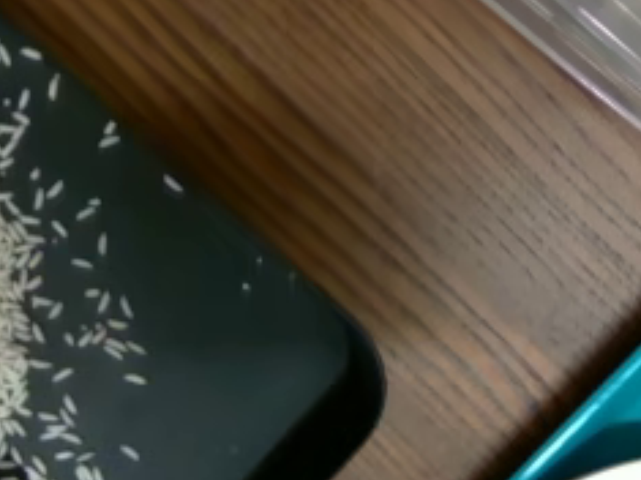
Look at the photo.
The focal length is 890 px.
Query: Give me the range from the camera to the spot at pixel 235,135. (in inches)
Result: The depth is 11in.
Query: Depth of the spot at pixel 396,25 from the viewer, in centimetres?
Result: Estimated at 27cm.
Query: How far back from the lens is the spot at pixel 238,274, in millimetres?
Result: I'd say 284mm.
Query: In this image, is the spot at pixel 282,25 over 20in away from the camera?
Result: nope
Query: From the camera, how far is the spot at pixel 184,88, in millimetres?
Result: That's 279mm.
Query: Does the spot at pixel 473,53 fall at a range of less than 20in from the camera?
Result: yep
